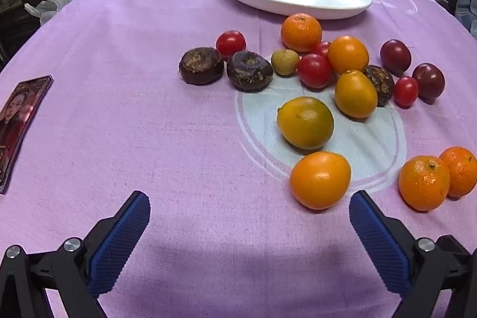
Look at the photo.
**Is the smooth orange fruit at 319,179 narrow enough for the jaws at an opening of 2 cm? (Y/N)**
N

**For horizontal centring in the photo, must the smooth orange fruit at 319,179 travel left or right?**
left

